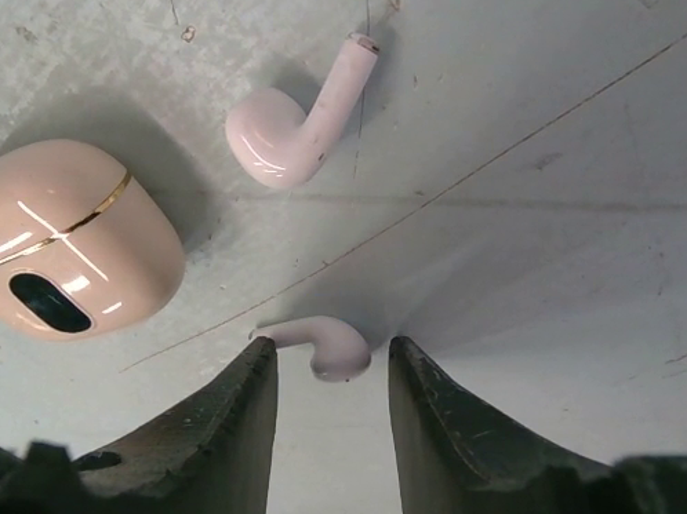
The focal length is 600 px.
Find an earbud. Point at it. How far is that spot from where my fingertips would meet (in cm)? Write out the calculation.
Where the fingertips would meet: at (330, 346), depth ~ 14.9 cm
Earbud: at (282, 139), depth ~ 10.4 cm
Ahead = object depth - fingertip depth = 10.4 - 14.9 = -4.5 cm
Right of the fingertips ~ -0.8 cm
Down from the fingertips ~ -4.1 cm
Total distance = sqrt(ahead**2 + right**2 + down**2) = sqrt((-4.5)**2 + (-0.8)**2 + (-4.1)**2) = 6.1 cm
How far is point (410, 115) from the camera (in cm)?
10.8
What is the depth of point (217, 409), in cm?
9.5
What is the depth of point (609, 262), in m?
0.121
